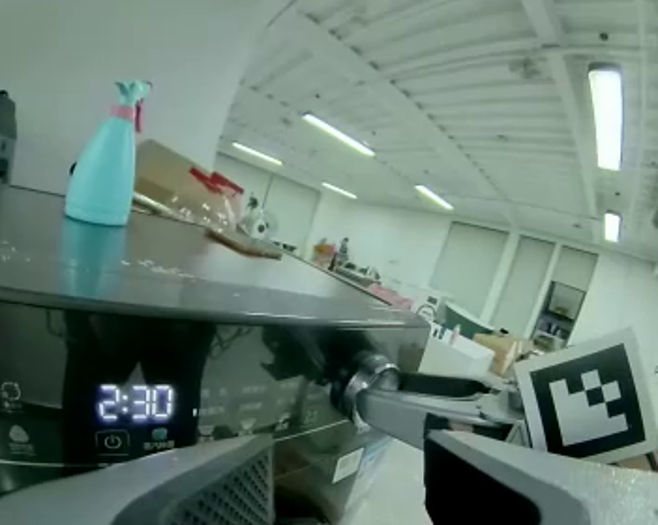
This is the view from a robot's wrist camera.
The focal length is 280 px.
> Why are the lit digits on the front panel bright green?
The lit digits on the front panel are not bright green; they are white.
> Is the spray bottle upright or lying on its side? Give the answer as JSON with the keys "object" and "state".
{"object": "spray bottle", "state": "upright"}
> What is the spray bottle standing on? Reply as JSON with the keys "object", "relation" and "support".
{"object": "spray bottle", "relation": "on", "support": "dark glossy surface"}
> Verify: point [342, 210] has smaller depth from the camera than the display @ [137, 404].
no
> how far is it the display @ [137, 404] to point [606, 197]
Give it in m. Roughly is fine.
4.5 m
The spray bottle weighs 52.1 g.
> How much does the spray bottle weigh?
The spray bottle weighs 52.1 g.
